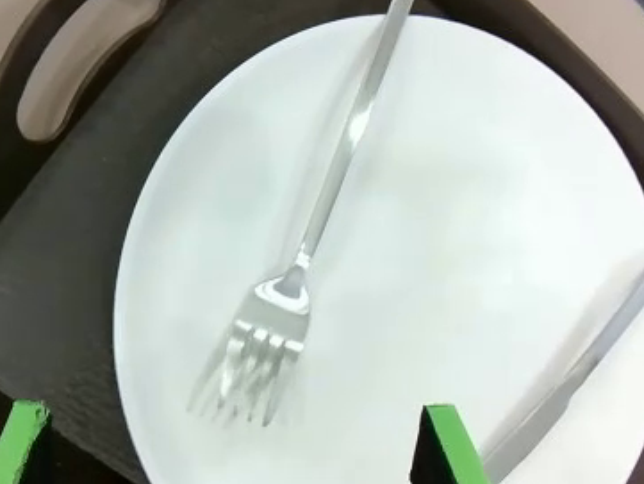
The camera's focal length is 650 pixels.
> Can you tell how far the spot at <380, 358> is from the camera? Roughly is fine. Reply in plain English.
The depth of the spot at <380, 358> is 27 centimetres.
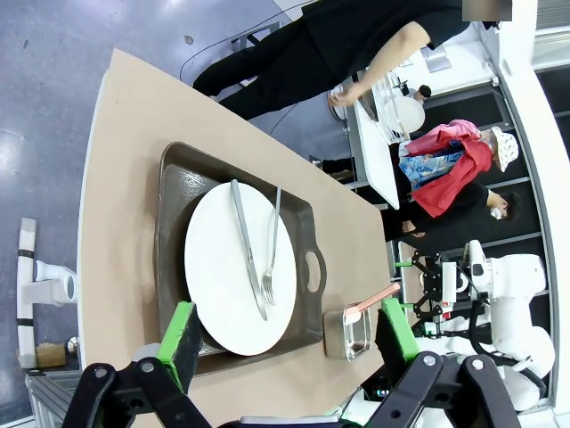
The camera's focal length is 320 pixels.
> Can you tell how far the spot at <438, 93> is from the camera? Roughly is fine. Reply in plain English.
The depth of the spot at <438, 93> is 460 centimetres.
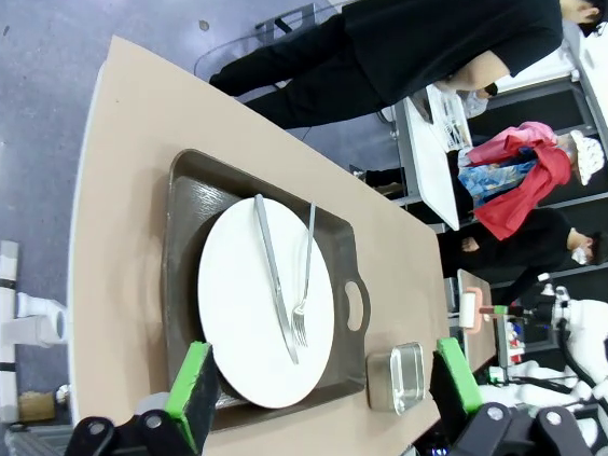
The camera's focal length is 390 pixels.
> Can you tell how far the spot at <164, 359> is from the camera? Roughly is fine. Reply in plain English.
The depth of the spot at <164, 359> is 35 centimetres.
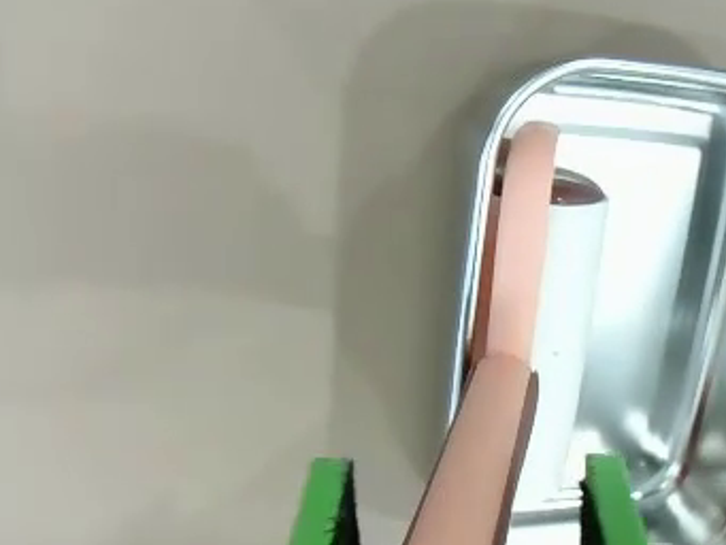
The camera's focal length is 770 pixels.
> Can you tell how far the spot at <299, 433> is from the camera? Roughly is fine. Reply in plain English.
The depth of the spot at <299, 433> is 27 centimetres.
